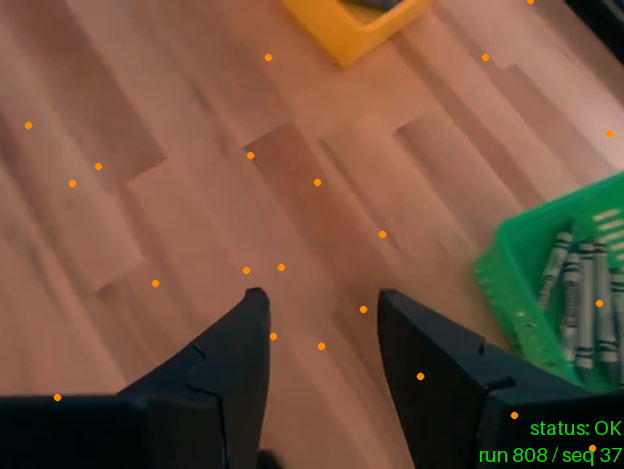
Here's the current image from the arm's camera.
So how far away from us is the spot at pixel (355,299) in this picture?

26 cm

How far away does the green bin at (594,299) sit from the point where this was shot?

27 cm

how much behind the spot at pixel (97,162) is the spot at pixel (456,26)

6 cm

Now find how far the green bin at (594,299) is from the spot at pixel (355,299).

15 cm

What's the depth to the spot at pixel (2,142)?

25 cm

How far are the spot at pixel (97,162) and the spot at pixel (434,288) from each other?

23 cm

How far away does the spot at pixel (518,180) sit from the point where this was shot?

29 cm

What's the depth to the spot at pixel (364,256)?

27 cm

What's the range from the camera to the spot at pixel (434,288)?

27 cm

